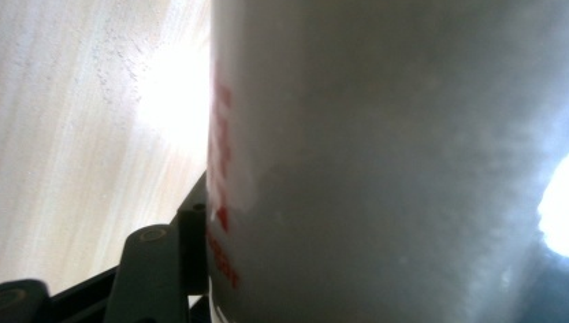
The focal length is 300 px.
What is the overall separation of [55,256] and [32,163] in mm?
65

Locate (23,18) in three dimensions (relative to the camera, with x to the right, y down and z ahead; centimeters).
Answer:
(-10.5, -5.8, 12.0)

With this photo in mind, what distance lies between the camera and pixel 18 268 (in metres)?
0.15

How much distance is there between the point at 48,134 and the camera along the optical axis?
0.15m

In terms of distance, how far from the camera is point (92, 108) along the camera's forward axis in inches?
6.62

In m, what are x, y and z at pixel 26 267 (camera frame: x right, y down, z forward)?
(-0.138, 0.057, 0.158)

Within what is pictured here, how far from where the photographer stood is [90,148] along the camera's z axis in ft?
0.58

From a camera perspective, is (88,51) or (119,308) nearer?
(119,308)

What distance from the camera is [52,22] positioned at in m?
0.13

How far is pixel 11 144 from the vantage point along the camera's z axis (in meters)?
0.13

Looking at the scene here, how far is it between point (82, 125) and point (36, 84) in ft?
0.12

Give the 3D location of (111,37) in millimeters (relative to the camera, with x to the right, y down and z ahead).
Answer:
(-97, -70, 166)

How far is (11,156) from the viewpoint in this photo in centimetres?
13.3

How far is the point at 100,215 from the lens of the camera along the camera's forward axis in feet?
0.66

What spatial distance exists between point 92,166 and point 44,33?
0.263ft

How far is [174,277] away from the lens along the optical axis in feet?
0.21

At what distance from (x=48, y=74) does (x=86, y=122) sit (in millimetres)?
35

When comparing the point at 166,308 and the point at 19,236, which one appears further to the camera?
the point at 19,236

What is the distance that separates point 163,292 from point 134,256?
0.049ft

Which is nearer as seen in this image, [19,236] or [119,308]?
[119,308]

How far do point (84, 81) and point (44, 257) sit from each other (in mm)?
102
